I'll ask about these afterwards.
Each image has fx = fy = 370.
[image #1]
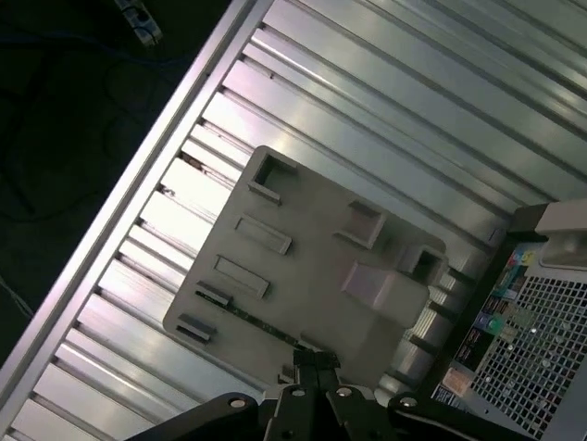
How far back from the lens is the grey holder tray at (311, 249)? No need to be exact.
Approximately 361 millimetres.
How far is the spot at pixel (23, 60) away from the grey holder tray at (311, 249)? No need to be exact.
Approximately 1304 millimetres.
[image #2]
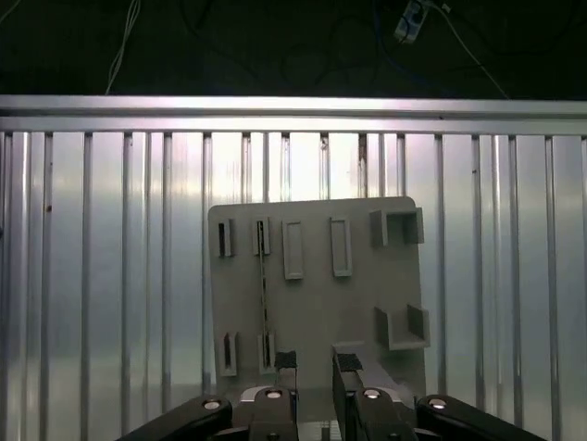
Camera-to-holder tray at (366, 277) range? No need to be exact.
Approximately 362 millimetres.
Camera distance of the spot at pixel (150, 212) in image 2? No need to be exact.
Approximately 366 millimetres.
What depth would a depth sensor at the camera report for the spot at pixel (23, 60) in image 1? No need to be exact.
Approximately 1160 millimetres.
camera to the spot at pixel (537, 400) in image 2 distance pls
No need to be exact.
Approximately 369 millimetres.
